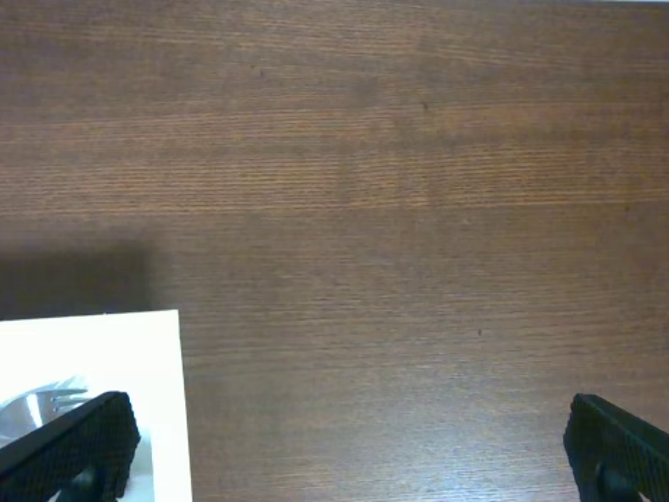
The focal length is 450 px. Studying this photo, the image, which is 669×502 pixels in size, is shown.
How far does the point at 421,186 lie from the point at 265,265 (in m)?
0.117

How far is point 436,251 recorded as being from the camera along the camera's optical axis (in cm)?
30.3

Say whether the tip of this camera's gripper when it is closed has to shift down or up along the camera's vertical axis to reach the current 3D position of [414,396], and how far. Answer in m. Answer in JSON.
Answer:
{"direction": "down", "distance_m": 0.061}

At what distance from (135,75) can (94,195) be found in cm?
8.3

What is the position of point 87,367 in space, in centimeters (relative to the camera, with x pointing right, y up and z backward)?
(-15.1, -7.1, -27.9)

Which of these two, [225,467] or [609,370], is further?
[609,370]

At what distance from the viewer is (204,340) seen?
0.949 ft

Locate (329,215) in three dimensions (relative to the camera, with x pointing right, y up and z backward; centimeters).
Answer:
(-0.3, 2.4, -30.0)

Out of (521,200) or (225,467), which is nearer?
(225,467)

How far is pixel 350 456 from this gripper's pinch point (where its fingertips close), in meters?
0.219

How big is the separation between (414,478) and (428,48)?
0.954 feet

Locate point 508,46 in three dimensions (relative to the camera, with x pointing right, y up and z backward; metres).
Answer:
(0.123, 0.145, -0.316)

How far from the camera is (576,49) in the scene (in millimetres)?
319

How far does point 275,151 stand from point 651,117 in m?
0.273

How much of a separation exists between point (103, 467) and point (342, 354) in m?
0.216

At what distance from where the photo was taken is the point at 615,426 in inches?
3.02

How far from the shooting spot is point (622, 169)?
316 millimetres

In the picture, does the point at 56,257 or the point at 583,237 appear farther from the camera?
the point at 583,237

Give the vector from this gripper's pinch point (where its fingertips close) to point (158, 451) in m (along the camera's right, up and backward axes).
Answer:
(-0.093, -0.069, -0.141)

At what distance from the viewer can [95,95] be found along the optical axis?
0.294m

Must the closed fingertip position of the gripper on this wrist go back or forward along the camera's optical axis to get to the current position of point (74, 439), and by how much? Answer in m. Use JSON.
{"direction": "back", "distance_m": 0.018}

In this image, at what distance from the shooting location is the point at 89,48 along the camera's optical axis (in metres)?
0.295

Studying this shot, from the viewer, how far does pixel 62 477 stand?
0.074 m

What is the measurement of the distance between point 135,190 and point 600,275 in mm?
319

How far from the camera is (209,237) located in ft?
0.963
